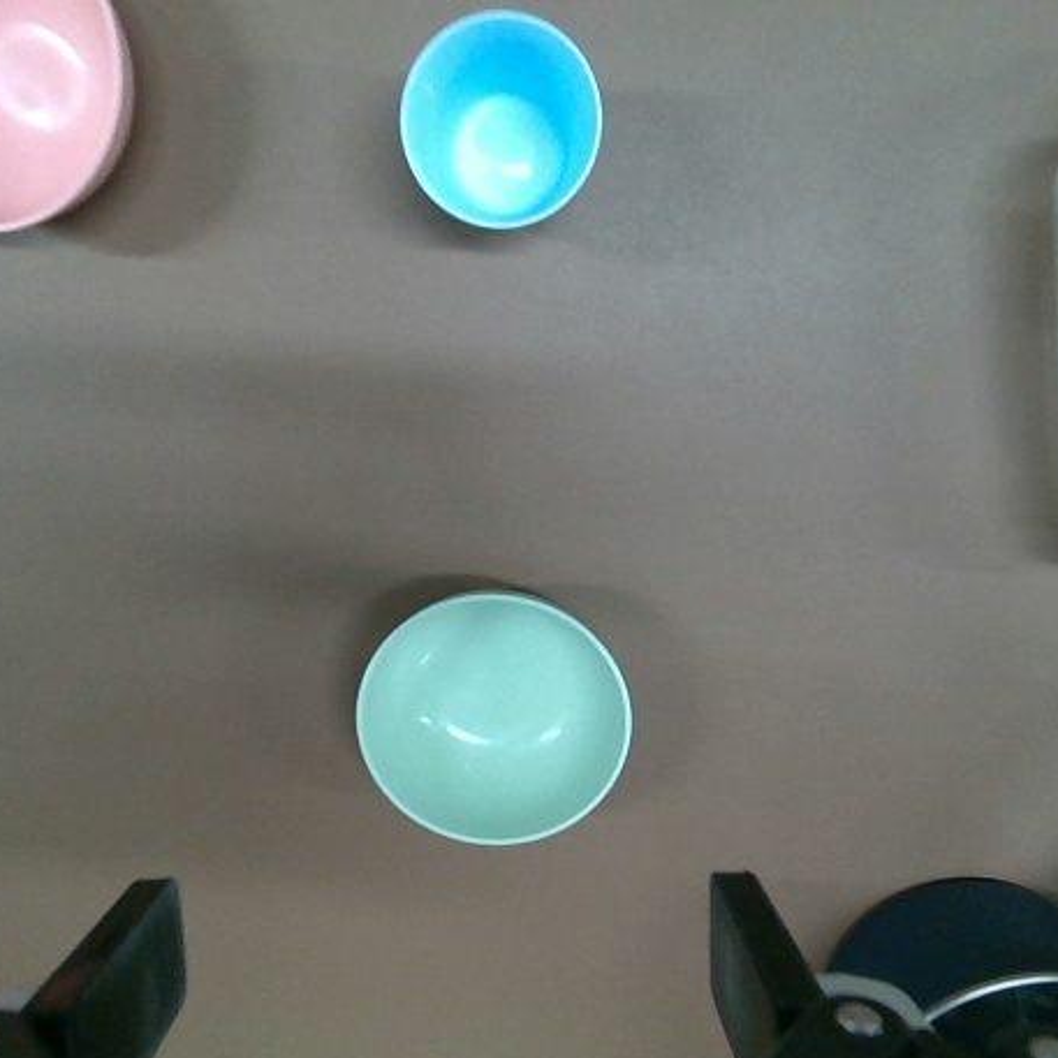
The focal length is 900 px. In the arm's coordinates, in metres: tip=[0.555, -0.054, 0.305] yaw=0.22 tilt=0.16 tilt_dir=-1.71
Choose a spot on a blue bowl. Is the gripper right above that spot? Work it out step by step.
Blue bowl: at (498, 105)
Where the gripper would land: (514, 515)
Error right in the picture: about -0.004 m
Error up in the picture: about 0.193 m
Picture right, in the arm's axes = (cos(yaw), sin(yaw)) = (cos(0.22), sin(0.22)) = (0.976, 0.218)
Picture up, in the arm's axes = (-sin(yaw), cos(yaw)) = (-0.218, 0.976)
Move = error right * picture right + error up * picture up = -0.004 * (0.976, 0.218) + 0.193 * (-0.218, 0.976) = (-0.046, 0.187) m
Target = tip + move = (0.555, -0.054) + (-0.046, 0.187) = (0.509, 0.133) m
Distance to move = sqrt((-0.046)^2 + 0.187^2) = 0.193 m
Lined up (within 0.02 m)? 0.193 >= 0.02, so no
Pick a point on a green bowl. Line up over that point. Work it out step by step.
Green bowl: at (494, 704)
Where the gripper would land: (514, 515)
Error right in the picture: about -0.012 m
Error up in the picture: about -0.103 m
Picture right, in the arm's axes = (cos(yaw), sin(yaw)) = (cos(0.22), sin(0.22)) = (0.976, 0.218)
Picture up, in the arm's axes = (-sin(yaw), cos(yaw)) = (-0.218, 0.976)
Move = error right * picture right + error up * picture up = -0.012 * (0.976, 0.218) + (-0.103) * (-0.218, 0.976) = (0.011, -0.103) m
Target = tip + move = (0.555, -0.054) + (0.011, -0.103) = (0.566, -0.157) m
Distance to move = sqrt(0.011^2 + (-0.103)^2) = 0.104 m
Lined up before the move (within 0.02 m)? 0.104 >= 0.02, so no
